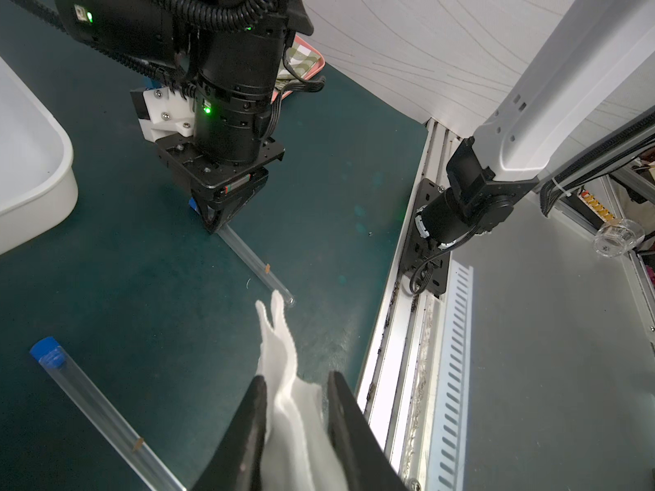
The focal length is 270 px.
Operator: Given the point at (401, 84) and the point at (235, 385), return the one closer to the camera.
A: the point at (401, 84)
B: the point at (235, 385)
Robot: B
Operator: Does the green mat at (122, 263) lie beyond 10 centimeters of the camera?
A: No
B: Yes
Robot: B
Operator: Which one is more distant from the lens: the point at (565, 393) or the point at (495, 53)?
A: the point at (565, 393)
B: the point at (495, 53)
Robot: B
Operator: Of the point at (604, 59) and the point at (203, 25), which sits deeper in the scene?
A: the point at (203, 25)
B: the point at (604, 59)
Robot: B
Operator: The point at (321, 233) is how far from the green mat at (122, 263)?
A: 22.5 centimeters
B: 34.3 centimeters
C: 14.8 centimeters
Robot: A
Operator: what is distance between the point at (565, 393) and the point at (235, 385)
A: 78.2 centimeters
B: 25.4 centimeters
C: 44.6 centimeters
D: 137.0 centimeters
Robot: C
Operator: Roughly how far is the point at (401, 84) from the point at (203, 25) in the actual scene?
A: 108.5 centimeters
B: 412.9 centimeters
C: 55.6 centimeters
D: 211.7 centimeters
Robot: C
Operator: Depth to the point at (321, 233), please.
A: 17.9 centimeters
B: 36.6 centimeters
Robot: B
